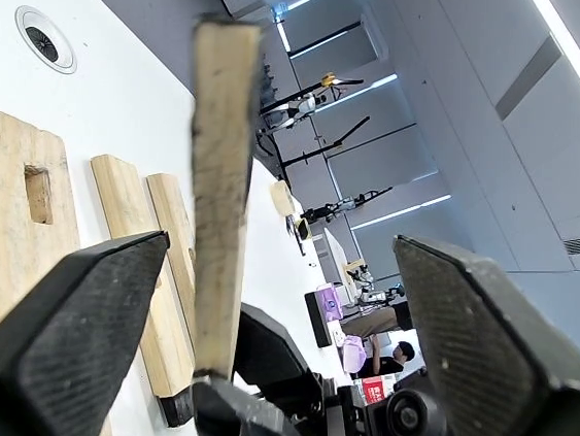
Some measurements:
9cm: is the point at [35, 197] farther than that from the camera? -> Yes.
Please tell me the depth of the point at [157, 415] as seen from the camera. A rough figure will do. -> Approximately 25cm.
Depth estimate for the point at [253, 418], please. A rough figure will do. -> Approximately 11cm.
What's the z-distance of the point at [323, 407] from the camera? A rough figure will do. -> Approximately 17cm.
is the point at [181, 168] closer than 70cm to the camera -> Yes.
